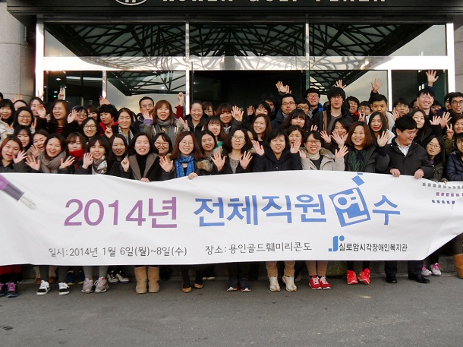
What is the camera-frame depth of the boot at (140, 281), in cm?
614.0
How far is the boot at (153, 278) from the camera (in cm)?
614.0
